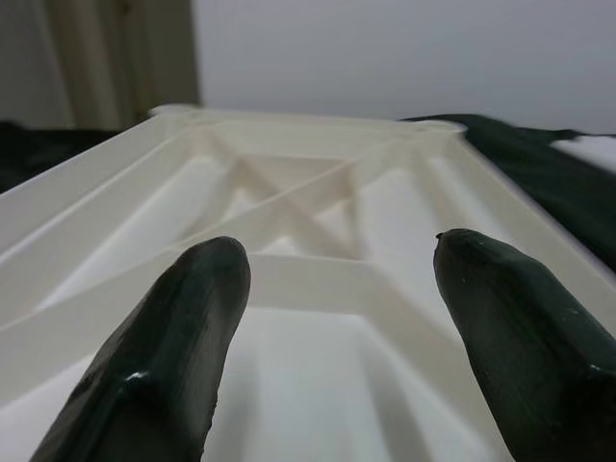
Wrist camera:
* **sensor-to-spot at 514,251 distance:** 7.7 cm
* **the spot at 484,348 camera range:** 7.7 cm
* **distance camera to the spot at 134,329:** 6.0 cm
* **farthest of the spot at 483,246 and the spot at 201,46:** The spot at 201,46
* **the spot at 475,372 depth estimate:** 8.1 cm
